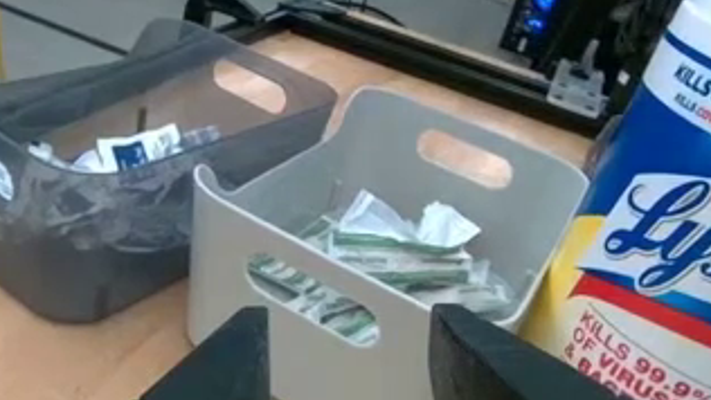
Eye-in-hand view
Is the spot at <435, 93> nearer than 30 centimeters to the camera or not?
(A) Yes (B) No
B
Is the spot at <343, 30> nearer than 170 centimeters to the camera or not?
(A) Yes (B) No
A
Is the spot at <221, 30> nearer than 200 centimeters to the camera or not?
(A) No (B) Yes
B
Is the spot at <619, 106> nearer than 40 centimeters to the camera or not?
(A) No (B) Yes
A
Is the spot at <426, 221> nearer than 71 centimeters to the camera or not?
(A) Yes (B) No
A
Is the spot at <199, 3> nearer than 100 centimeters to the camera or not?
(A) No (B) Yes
B
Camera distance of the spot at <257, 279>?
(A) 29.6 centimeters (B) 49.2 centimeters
A
